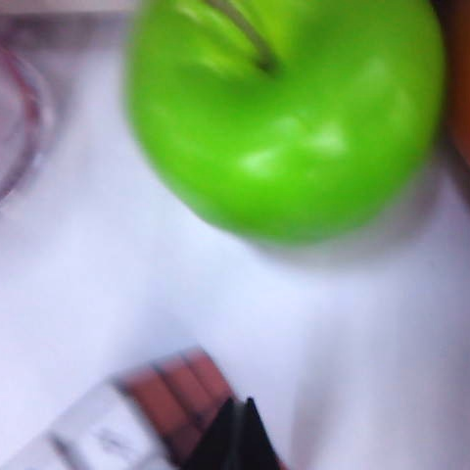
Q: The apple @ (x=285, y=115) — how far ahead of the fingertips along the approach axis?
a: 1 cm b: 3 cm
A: b
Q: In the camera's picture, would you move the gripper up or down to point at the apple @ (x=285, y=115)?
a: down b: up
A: b
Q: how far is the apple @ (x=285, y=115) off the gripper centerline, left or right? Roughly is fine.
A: 1 cm right
